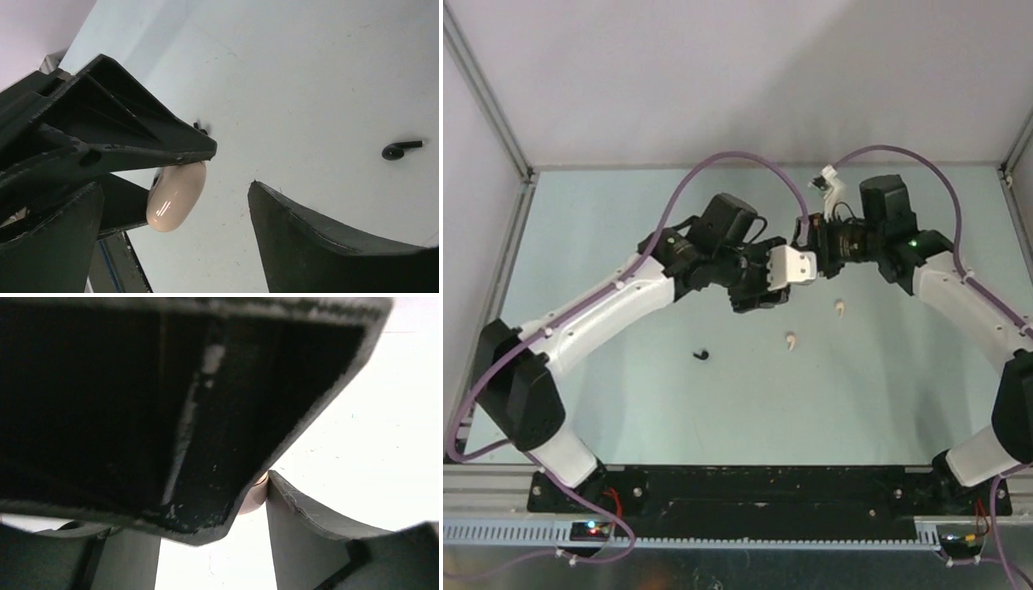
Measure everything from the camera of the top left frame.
Question: Would a ruler show the case seen at (177,199) as wider than 3in?
A. No
B. Yes
Answer: A

Question: Is the black earbud seen at (401,149) or is the case seen at (177,199) the farther one from the camera?
A. the case
B. the black earbud
Answer: B

Question: If you measured straight from the case seen at (177,199) to the black earbud seen at (401,149) with a ruler, what would you get?
A. 6.0in
B. 8.7in
Answer: B

